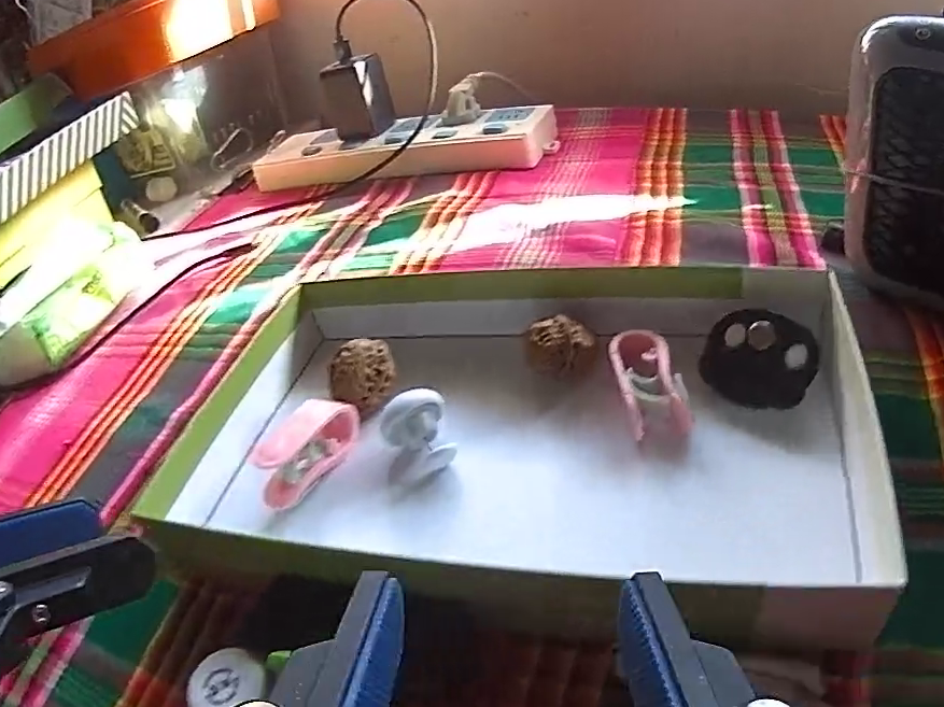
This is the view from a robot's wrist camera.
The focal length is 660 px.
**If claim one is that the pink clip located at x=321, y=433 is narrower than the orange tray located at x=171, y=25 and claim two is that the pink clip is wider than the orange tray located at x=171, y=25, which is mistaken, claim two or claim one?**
claim two

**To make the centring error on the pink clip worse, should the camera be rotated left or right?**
right

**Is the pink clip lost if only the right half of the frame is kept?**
yes

